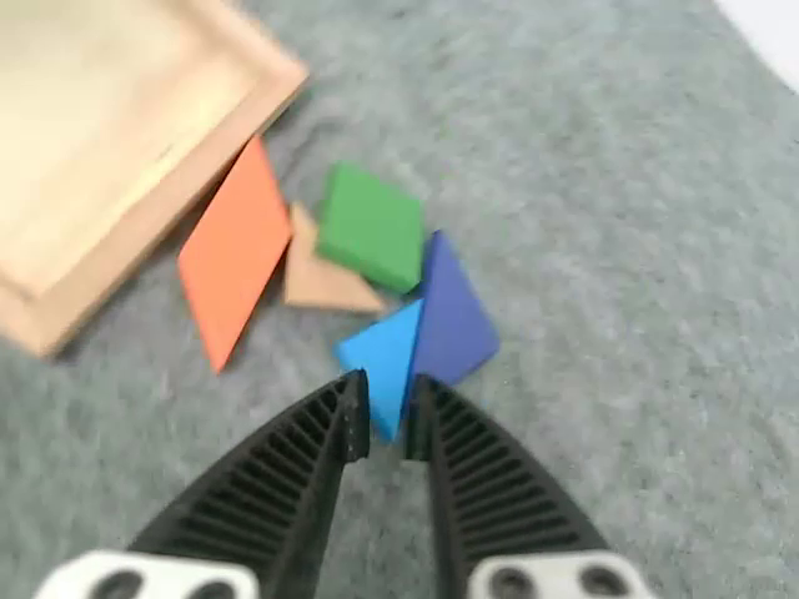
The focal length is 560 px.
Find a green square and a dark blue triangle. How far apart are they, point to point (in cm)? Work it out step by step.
Green square: pixel (371, 230), depth ≈ 18.3 cm
Dark blue triangle: pixel (450, 318), depth ≈ 19.2 cm
Gap in the image plane ≈ 3.9 cm
Depth gap = 19.2 − 18.3 = 0.9 cm
Distance = √(gap in the image plane² + depth gap²) = √(3.9² + 0.9²) = 4.0 cm
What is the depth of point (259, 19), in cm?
20.2
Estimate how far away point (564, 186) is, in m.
0.248
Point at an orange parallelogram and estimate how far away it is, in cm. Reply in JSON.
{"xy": [231, 250], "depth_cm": 16.5}
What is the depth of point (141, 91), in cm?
17.4
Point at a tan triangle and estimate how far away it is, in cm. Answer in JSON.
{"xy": [321, 280], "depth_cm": 17.7}
